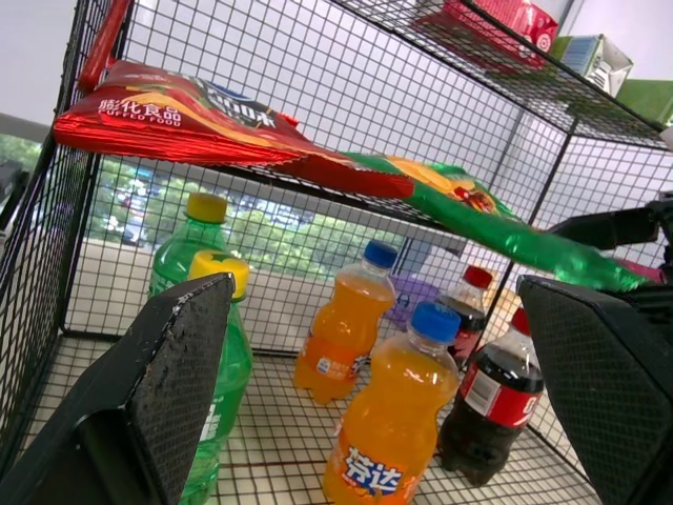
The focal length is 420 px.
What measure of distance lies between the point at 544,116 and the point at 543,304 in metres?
0.46

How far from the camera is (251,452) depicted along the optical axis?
0.31 meters

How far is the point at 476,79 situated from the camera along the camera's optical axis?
16.69 inches

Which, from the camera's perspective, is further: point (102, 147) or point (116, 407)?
point (102, 147)

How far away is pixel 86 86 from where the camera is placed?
183 millimetres

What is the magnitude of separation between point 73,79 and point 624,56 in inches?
16.23

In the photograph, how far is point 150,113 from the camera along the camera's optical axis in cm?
15.7

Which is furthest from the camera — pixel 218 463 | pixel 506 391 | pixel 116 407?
pixel 506 391

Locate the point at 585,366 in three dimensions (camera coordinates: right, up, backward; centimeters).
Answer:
(4.6, -2.1, -7.6)

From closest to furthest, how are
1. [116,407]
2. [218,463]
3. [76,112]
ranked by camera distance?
[116,407] < [76,112] < [218,463]

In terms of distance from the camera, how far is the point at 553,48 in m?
0.35

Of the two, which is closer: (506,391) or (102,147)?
(102,147)

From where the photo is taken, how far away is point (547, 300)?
91 mm

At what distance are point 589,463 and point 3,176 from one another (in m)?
0.57

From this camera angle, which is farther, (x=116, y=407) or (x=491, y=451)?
(x=491, y=451)

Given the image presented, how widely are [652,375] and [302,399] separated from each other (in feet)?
1.16

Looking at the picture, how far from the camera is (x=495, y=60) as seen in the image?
35.2 centimetres

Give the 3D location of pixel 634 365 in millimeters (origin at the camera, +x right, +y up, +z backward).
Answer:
(46, -17, -63)

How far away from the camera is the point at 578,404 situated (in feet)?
0.26

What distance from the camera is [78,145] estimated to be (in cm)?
14.3

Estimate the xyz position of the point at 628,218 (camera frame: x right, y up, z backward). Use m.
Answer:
(0.186, 0.024, -0.261)

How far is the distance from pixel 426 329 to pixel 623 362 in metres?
0.19

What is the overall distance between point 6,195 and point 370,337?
426 millimetres
